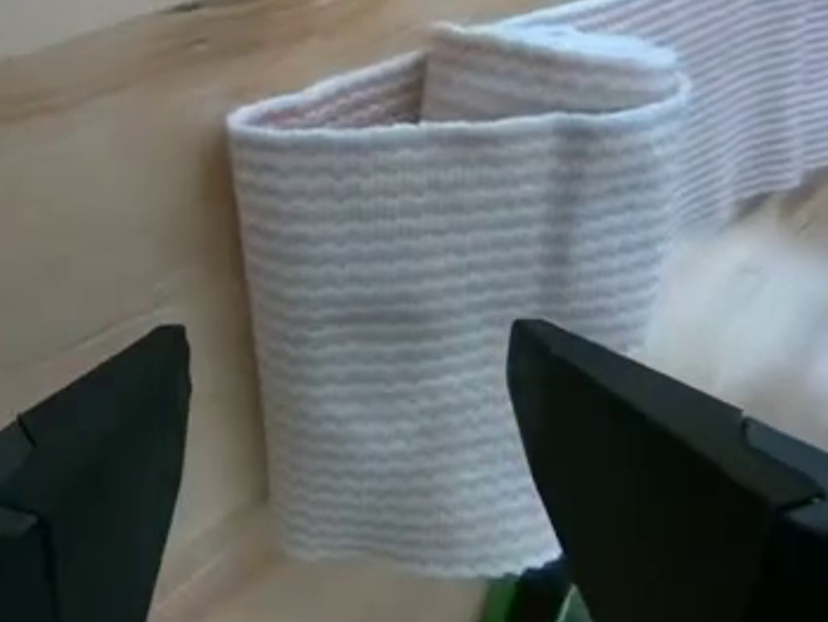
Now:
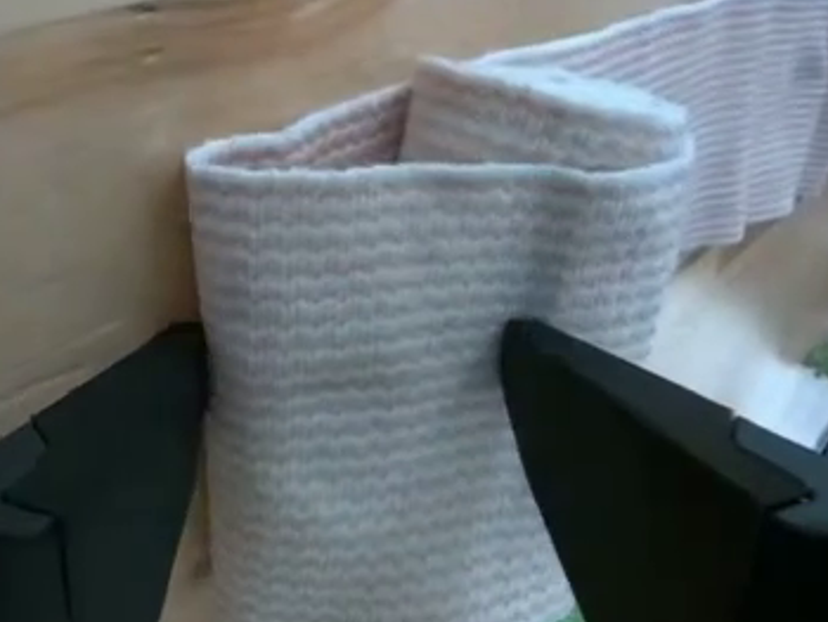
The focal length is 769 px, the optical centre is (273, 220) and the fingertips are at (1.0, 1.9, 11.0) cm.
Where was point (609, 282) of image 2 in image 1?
[614, 214]
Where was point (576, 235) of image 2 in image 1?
[583, 175]
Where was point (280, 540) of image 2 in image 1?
[321, 454]
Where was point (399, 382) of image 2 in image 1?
[424, 319]
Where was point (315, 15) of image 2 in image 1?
out of view
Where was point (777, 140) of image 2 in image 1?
out of view
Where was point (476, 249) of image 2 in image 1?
[496, 196]
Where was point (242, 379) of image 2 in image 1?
[280, 311]
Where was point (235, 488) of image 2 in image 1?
[281, 407]
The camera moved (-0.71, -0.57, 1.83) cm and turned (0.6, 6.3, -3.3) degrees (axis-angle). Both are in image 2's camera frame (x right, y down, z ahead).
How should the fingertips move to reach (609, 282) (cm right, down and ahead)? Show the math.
In image 1: (614, 214)
Lens distortion: small
With the camera's turn undone = (614, 214) rotated by (-0.6, -6.3, 3.3) degrees = (517, 239)
Disparity in x = 517 − 609 = -92 px
Pixels from centre = 517 − 273 = 244 px
Depth = (focal length × move right − pixels from centre × move ahead) ÷ disparity = (769 × (-0.71) − 244 × 1.83) ÷ (-92) = (-545.99 − 446.52) ÷ (-92) = -992.51 ÷ (-92) = 10.8 cm
Right of the camera = (x − centre x) × depth ÷ focal length = (609 − 273) × 10.8 ÷ 769 = 4.7 cm
Down from the camera = (y − centre y) × depth ÷ focal length = (282 − 220) × 10.8 ÷ 769 = 0.9 cm
Offset = (right, down, depth) − fingertips = (4.7, 0.9, 10.8) − (1.0, 1.9, 11.0) = (3.7, -1.0, -0.2) cm
Is that point where the fingertips would close? maybe
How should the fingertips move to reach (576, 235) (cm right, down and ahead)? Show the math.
In image 1: (583, 175)
Lens distortion: small
With the camera's turn undone = (583, 175) rotated by (-0.6, -6.3, 3.3) degrees = (490, 199)
Disparity in x = 490 − 576 = -86 px
Pixels from centre = 490 − 273 = 217 px
Depth = (focal length × move right − pixels from centre × move ahead) ÷ disparity = (769 × (-0.71) − 217 × 1.83) ÷ (-86) = (-545.99 − 397.11) ÷ (-86) = -943.1 ÷ (-86) = 11.0 cm
Right of the camera = (x − centre x) × depth ÷ focal length = (576 − 273) × 11.0 ÷ 769 = 4.3 cm
Down from the camera = (y − centre y) × depth ÷ focal length = (235 − 220) × 11.0 ÷ 769 = 0.2 cm
Offset = (right, down, depth) − fingertips = (4.3, 0.2, 11.0) − (1.0, 1.9, 11.0) = (3.3, -1.7, 0.0) cm
Is that point where the fingertips would close? maybe
